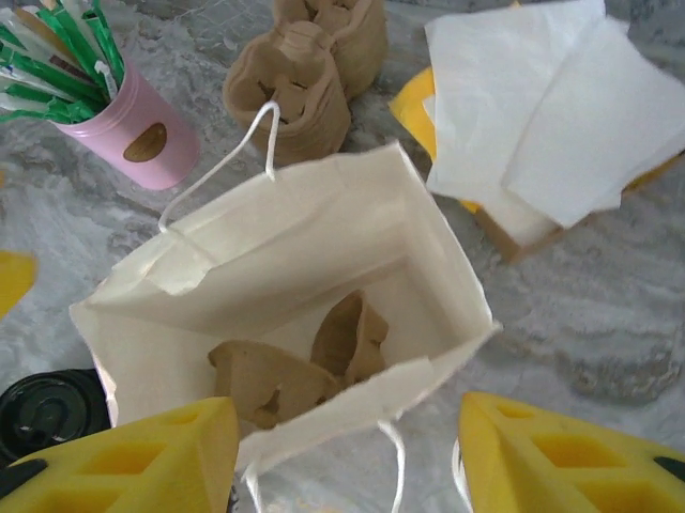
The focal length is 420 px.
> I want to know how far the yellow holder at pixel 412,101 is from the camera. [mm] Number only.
455
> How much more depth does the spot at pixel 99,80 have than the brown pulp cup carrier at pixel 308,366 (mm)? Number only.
87
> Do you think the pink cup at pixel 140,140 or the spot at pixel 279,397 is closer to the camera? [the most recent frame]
spot at pixel 279,397
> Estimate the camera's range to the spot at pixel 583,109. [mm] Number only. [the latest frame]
443
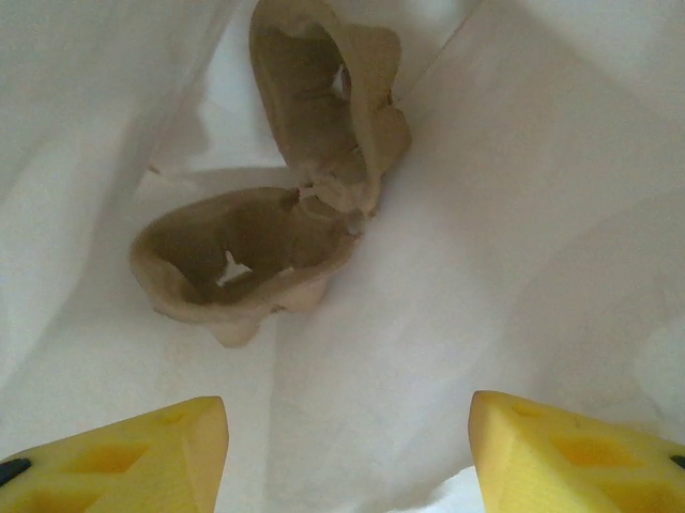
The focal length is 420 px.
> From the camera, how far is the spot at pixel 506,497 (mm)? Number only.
75
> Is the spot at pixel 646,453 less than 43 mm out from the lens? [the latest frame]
No.
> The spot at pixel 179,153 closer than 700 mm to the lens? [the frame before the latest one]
Yes.
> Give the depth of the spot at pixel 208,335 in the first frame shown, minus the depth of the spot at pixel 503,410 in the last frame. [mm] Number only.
301
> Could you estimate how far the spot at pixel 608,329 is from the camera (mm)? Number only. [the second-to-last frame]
432
